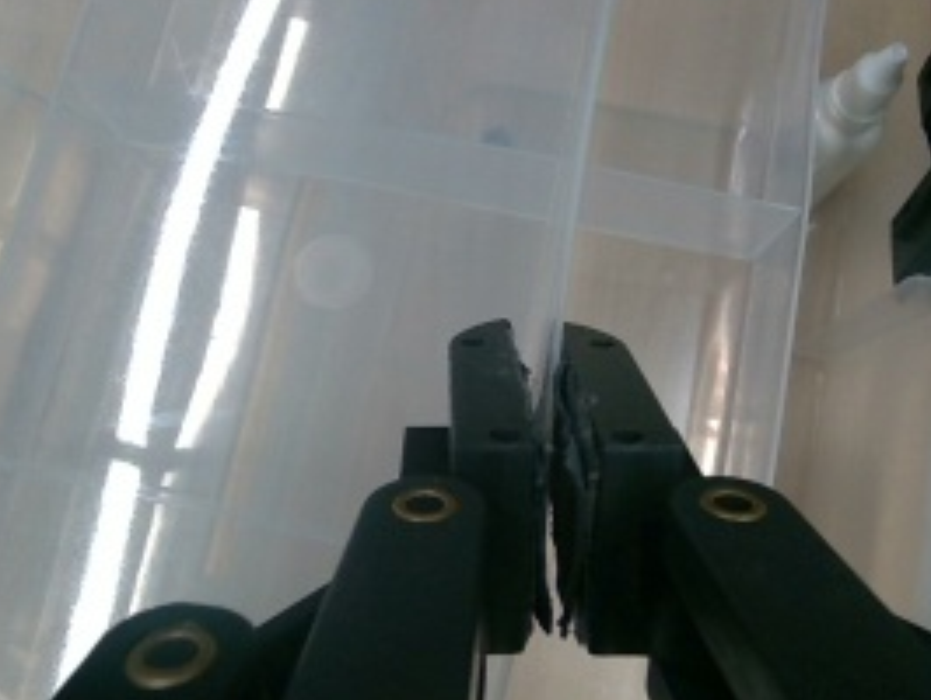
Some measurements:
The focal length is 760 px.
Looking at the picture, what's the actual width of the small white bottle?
about 23mm
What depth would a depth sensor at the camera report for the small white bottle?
about 246mm
